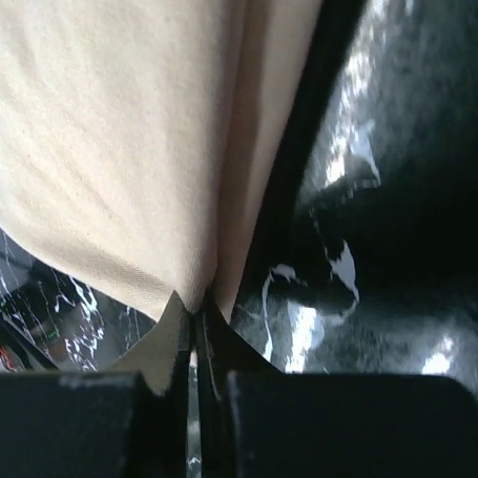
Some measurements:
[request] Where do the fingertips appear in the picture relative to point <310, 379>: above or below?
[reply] Above.
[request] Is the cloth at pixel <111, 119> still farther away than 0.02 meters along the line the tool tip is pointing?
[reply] Yes.
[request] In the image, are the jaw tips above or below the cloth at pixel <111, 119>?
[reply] Below.
